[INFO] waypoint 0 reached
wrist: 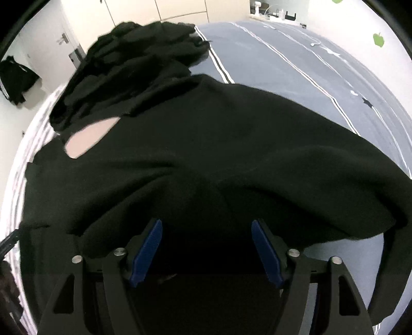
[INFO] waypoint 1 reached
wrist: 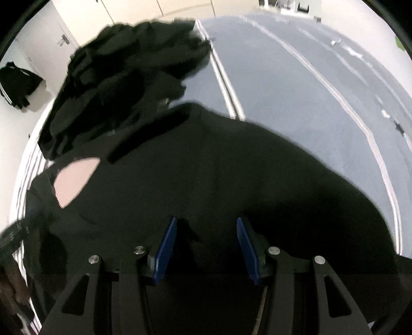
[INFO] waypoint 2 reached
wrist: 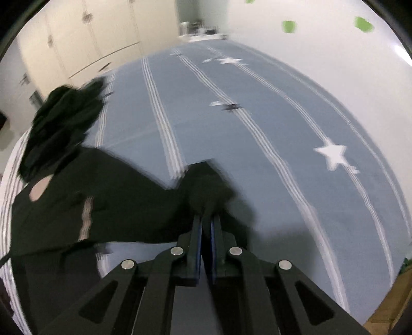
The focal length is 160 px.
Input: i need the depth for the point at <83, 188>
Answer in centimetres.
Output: 25.7 cm
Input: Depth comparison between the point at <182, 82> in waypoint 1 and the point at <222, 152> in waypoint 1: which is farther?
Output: The point at <182, 82> in waypoint 1
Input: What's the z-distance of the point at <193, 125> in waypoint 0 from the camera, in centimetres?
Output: 18.1 cm
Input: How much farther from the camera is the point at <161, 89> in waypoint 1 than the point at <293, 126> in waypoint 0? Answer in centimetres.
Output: 6.6 cm
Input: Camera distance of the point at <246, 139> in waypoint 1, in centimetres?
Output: 13.6 cm
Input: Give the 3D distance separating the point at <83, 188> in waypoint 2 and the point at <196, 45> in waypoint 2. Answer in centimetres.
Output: 104.6 cm
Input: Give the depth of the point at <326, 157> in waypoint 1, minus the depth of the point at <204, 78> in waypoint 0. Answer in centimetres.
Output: -8.5 cm
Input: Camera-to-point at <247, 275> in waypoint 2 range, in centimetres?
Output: 6.1 cm
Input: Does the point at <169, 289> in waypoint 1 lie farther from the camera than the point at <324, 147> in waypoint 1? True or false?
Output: False
